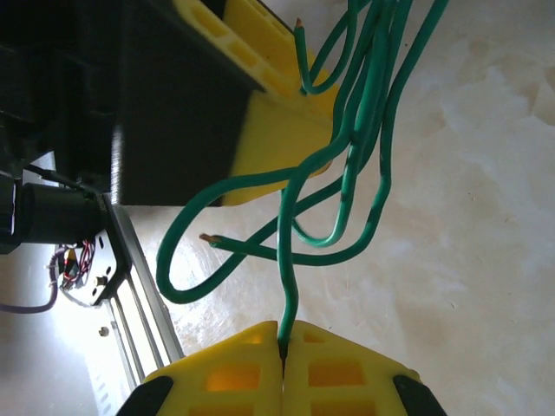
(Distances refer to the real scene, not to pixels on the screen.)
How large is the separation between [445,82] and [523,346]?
0.405 feet

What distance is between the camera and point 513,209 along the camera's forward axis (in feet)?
0.473

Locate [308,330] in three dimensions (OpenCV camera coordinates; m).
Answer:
(0.007, 0.029, 0.084)

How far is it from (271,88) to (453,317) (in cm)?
13.2

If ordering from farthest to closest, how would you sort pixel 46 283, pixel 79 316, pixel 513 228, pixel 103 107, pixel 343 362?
pixel 46 283 > pixel 79 316 > pixel 513 228 > pixel 103 107 > pixel 343 362

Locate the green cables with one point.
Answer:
(347,173)

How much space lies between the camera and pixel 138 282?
317mm

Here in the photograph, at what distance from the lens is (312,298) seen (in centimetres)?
20.0

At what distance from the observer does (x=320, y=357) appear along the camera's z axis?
0.234ft

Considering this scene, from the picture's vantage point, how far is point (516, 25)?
5.97 inches

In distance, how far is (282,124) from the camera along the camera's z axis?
3.44 inches

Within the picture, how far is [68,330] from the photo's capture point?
1.308 feet

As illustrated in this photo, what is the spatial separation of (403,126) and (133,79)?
0.463 ft

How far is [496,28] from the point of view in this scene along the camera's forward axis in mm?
156

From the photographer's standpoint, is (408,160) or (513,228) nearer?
(513,228)

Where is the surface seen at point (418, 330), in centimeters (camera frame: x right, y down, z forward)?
(6.7, 5.7, 16.2)

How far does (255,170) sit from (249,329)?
0.138ft

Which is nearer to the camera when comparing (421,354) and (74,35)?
(74,35)
